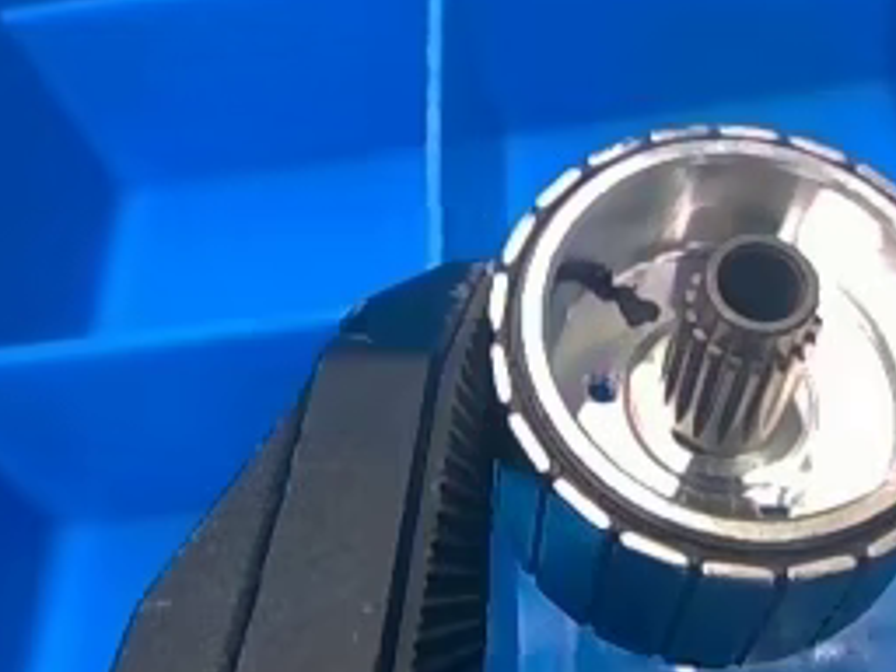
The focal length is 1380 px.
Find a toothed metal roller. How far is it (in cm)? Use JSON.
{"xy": [736, 351], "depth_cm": 8.8}
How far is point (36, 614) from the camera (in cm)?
13.6
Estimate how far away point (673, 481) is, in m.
0.091
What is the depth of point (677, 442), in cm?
9.2
